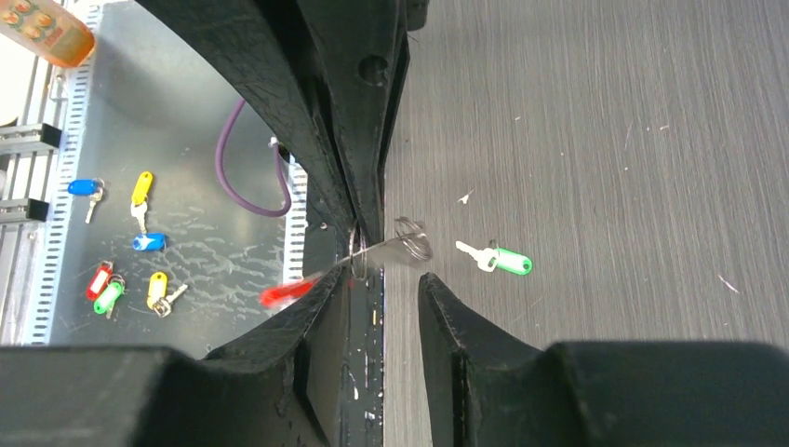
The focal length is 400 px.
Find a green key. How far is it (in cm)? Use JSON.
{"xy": [105, 302], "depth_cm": 53.2}
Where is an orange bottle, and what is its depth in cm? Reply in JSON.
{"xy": [39, 25], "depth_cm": 54.5}
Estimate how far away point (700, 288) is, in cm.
42.6
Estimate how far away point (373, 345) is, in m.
0.47
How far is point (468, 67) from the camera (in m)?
0.52
